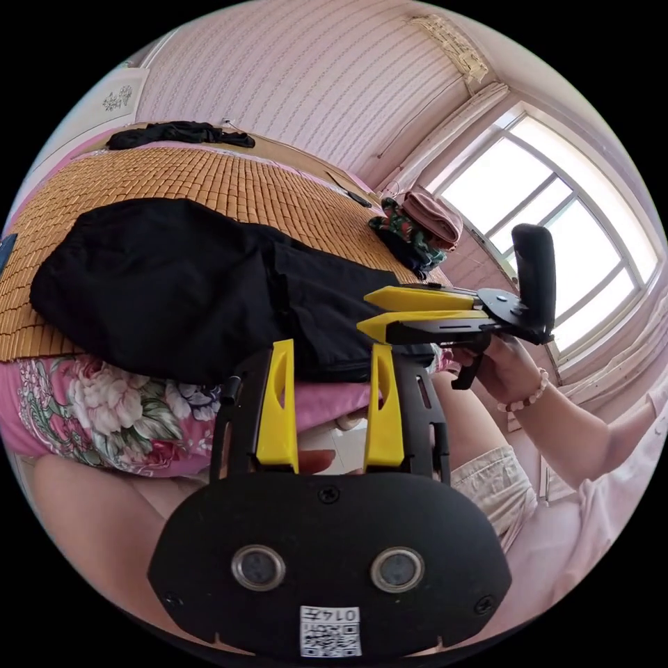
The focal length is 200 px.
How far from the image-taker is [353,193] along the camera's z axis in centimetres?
102.0

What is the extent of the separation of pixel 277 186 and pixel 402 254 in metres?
0.539

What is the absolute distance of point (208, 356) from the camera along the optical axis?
7.04 inches

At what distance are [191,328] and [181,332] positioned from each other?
0.039 ft

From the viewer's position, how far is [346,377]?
0.280 metres

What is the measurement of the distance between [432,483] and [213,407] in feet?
0.699

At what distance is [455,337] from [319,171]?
144.3 cm

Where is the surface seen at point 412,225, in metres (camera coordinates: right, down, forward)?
(0.302, -0.465, 0.678)

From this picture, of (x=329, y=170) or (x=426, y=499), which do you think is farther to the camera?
(x=329, y=170)

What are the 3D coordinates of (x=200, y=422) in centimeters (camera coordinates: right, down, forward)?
(-14.5, 8.6, 16.6)

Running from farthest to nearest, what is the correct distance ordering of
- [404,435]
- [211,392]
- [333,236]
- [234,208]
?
[333,236] > [234,208] > [211,392] > [404,435]

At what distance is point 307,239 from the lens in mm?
439

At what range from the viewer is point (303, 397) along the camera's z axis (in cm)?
24.3

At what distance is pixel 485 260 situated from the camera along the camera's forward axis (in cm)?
144.1

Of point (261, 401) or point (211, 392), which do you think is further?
point (211, 392)

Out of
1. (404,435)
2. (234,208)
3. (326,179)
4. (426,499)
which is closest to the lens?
(426,499)

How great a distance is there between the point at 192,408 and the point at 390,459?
0.203 metres

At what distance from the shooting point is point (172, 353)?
15.6 cm

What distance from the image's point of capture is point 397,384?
3.50 inches

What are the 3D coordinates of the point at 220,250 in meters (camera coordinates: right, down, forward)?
(-0.172, -0.133, 0.241)

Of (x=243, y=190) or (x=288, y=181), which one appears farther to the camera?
(x=288, y=181)

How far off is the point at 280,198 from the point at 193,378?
22.47 inches

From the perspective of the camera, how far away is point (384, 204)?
0.713 metres
